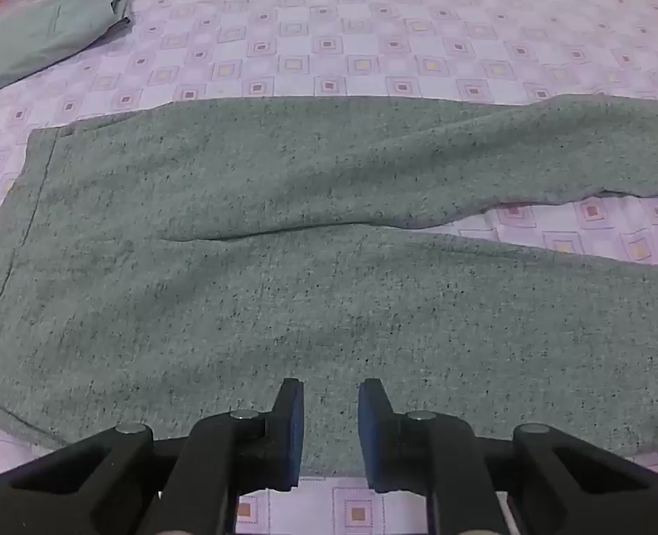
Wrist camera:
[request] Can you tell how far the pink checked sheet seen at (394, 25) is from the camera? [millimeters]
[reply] ~595 millimeters
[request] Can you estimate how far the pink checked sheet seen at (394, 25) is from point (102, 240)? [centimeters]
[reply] ~43.5 centimeters
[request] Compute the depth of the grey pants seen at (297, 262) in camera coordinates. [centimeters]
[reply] ~38.9 centimeters
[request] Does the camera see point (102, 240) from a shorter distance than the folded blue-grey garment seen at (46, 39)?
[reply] yep
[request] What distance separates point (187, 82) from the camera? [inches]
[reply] ~21.4 inches
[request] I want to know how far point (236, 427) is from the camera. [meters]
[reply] ~0.098 meters
